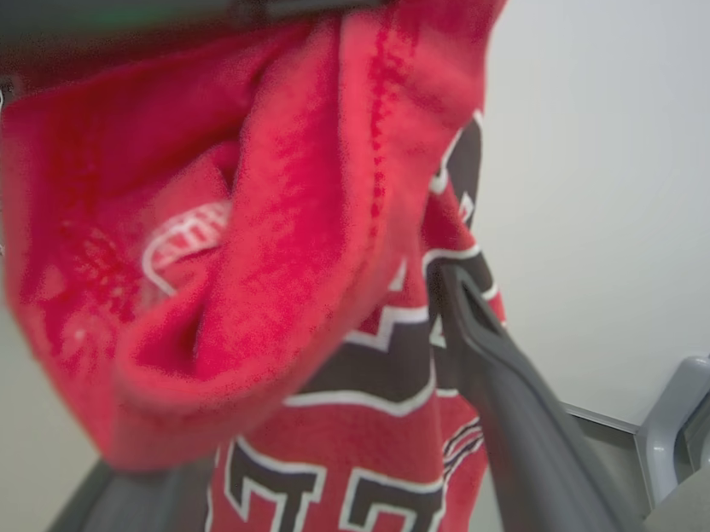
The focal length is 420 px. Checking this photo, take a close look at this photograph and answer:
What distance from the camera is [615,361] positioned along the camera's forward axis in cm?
62.1

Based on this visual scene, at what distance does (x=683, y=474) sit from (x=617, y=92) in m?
0.561

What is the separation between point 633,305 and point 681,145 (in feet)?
0.730

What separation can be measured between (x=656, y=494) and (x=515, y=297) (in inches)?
13.40

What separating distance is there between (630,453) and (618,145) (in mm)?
542

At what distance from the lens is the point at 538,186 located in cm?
54.1

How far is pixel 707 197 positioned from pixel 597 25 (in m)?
0.240

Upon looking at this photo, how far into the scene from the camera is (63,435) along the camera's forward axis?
66.3 cm

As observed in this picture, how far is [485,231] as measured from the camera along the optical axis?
0.598m

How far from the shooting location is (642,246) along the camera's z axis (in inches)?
20.75

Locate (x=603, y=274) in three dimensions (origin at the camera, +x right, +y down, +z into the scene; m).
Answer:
(0.340, 0.011, 0.564)

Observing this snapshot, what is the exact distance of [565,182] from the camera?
526 mm

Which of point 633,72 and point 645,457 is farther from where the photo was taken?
point 645,457

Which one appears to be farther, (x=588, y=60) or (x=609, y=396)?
(x=609, y=396)

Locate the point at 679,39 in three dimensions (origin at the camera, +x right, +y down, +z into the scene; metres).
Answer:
(0.342, -0.239, 0.414)

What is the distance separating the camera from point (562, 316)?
618mm

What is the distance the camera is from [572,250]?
565 mm

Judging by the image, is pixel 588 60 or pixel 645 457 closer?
pixel 588 60

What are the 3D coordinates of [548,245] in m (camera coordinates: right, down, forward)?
(0.267, -0.029, 0.573)

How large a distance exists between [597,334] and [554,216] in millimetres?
200

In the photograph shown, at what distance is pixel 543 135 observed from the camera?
1.673 ft
